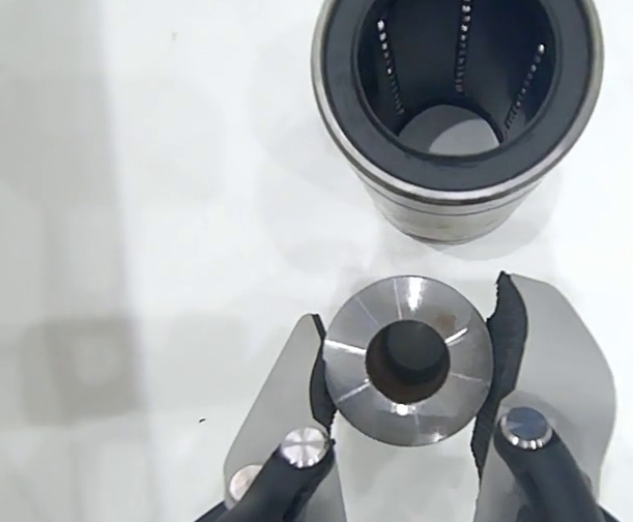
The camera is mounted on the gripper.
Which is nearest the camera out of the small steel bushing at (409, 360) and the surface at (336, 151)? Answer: the small steel bushing at (409, 360)
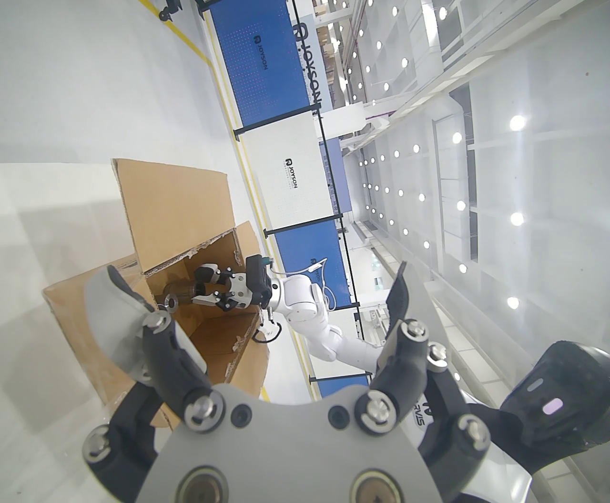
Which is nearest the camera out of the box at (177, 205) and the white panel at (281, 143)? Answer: the box
